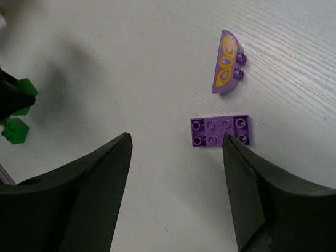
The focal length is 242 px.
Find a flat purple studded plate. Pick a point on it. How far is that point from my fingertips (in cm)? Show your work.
Where the fingertips would meet: at (176, 138), depth ≈ 14.9 cm
Flat purple studded plate: at (218, 131), depth ≈ 25.4 cm
Forward = object depth − fingertip depth = 25.4 − 14.9 = 10.5 cm
Right of the fingertips ≈ 3.9 cm
Down from the fingertips ≈ 0.4 cm
Distance = √(forward² + right² + down²) = √(10.5² + 3.9² + 0.4²) = 11.2 cm
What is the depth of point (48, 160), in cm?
38.7
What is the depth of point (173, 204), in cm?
29.7
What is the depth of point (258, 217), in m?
0.081
